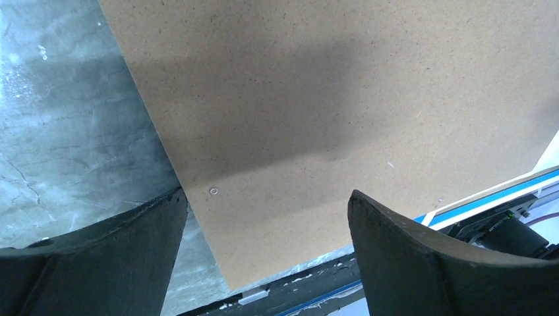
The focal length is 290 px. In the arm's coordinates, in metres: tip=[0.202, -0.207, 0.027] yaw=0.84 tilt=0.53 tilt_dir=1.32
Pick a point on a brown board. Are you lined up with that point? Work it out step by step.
Brown board: pixel (317, 99)
Going straight down, the gripper lands at: (258, 180)
Gap right in the image: about 0.030 m
Gap up in the image: about 0.044 m
Image right, in the arm's axes = (cos(yaw), sin(yaw)) = (cos(0.84), sin(0.84)) = (0.667, 0.745)
Image up, in the arm's axes = (-sin(yaw), cos(yaw)) = (-0.745, 0.667)
Move = gap right * image right + gap up * image up = 0.030 * (0.667, 0.745) + 0.044 * (-0.745, 0.667) = (-0.013, 0.052) m
Target = tip + move = (0.202, -0.207) + (-0.013, 0.052) = (0.189, -0.155) m
Distance to move = sqrt((-0.013)^2 + 0.052^2) = 0.054 m
Lined up (within 0.02 m)? 0.054 >= 0.02, so no
